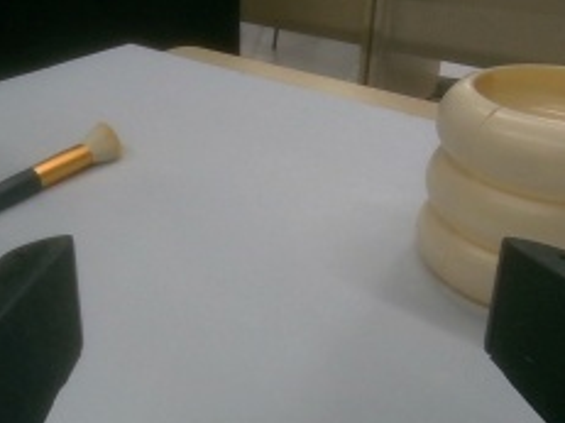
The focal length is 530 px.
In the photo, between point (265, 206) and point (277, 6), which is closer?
point (265, 206)

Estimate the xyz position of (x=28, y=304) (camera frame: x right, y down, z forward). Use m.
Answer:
(-0.038, 0.014, 0.075)

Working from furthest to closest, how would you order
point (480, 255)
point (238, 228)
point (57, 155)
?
point (57, 155) → point (238, 228) → point (480, 255)

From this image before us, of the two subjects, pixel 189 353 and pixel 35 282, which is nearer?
pixel 35 282

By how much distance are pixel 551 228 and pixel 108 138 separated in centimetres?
30.8

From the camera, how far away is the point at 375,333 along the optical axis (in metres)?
0.267

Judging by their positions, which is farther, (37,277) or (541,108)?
(541,108)

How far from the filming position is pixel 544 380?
0.089m

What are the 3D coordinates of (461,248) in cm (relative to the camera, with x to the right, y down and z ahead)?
(8.8, 1.9, 27.4)

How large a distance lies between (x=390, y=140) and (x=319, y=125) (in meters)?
0.063

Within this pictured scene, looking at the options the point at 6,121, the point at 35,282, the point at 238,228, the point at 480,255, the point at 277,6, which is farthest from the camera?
the point at 277,6

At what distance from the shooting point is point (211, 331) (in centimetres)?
26.4

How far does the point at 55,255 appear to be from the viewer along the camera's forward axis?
86mm

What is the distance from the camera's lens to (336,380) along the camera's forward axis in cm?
24.2

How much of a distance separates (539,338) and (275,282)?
0.215 metres

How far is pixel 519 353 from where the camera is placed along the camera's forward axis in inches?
3.69

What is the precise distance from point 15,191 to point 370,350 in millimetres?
261

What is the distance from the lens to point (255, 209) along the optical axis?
1.180ft

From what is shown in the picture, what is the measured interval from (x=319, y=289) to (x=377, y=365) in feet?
0.189

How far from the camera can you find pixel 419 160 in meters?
0.419

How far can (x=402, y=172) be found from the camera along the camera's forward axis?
404 mm

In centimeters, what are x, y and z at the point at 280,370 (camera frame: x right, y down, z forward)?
(-0.2, 7.4, 24.5)

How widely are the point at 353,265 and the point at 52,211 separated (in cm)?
20.6
